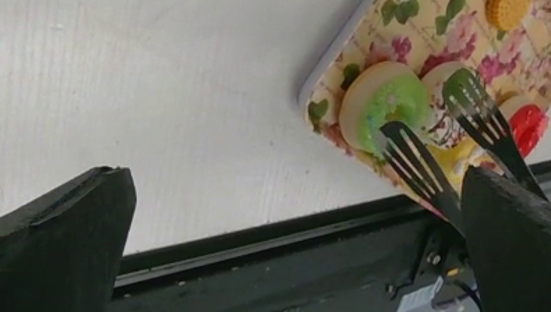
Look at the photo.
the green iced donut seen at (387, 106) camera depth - 0.413 m.
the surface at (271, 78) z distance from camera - 0.386 m.
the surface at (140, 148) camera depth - 0.355 m.
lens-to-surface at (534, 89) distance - 0.581 m.
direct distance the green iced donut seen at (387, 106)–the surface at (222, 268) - 0.171 m.
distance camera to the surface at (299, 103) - 0.411 m.
